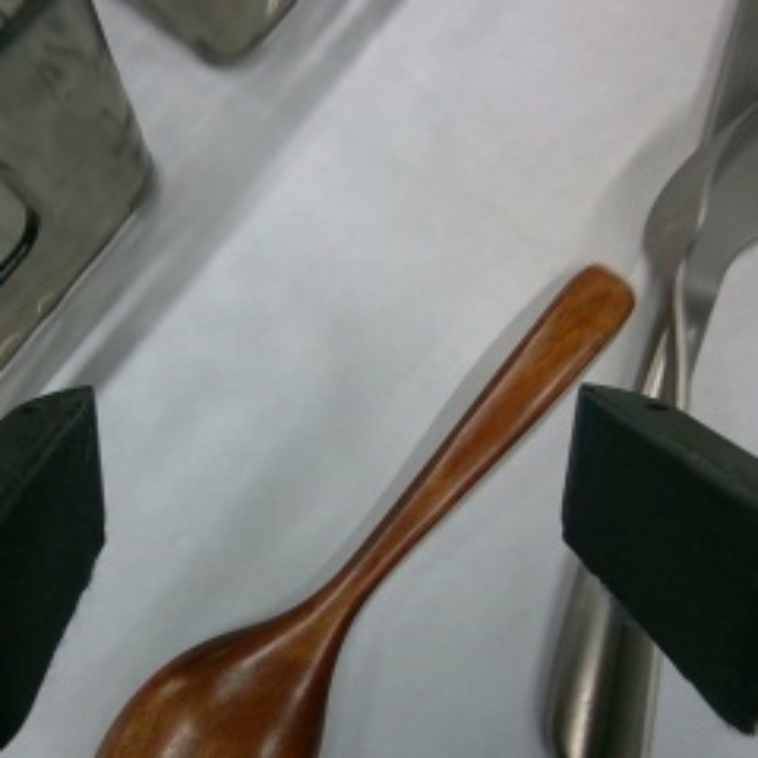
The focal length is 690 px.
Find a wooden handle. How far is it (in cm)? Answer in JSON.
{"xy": [576, 326], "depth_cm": 16.3}
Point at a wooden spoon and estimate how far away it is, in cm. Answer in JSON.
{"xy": [232, 702], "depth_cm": 15.1}
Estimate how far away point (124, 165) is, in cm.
15.7
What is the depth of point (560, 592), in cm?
16.1
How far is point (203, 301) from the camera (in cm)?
17.5
